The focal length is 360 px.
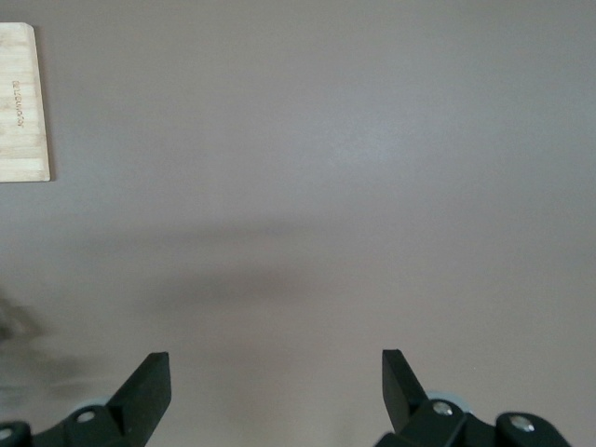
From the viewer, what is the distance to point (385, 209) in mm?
585

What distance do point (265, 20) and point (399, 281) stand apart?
18.43 inches

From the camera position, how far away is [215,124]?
573mm

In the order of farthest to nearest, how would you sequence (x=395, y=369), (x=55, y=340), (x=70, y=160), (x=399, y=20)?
1. (x=55, y=340)
2. (x=70, y=160)
3. (x=399, y=20)
4. (x=395, y=369)

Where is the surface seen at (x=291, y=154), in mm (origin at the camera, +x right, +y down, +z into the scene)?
(-13, -113, 577)

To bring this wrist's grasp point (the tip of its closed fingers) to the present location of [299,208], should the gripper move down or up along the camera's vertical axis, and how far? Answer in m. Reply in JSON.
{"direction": "up", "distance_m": 0.087}

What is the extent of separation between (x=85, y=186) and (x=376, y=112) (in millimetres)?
489

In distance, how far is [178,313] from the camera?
61.4cm

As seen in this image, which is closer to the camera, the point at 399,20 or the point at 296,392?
the point at 399,20

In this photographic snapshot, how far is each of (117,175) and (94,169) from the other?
3.9cm

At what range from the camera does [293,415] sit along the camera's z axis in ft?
2.08

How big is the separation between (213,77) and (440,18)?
0.36 m

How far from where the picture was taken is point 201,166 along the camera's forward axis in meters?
0.58

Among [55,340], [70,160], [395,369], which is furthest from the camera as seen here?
[55,340]

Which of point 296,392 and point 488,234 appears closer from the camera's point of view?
point 488,234

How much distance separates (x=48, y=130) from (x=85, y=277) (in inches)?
9.77

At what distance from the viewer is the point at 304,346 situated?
2.026ft

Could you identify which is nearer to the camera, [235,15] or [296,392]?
[235,15]

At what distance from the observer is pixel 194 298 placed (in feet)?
2.00

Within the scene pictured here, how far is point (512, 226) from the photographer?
58.4 centimetres

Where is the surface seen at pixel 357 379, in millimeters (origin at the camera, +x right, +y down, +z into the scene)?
(99, 268, 623)

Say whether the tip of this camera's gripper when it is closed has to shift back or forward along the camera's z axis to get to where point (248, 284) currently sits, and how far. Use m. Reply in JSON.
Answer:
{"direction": "forward", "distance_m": 0.442}

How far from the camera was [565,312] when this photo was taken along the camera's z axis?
0.60 m

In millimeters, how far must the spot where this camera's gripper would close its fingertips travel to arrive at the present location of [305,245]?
433

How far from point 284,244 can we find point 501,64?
441mm

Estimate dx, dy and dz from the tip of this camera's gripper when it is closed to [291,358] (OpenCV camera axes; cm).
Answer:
(-0.4, 17.0, 45.7)

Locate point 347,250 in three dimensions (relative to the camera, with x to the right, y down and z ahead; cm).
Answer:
(7.8, 4.1, 59.5)
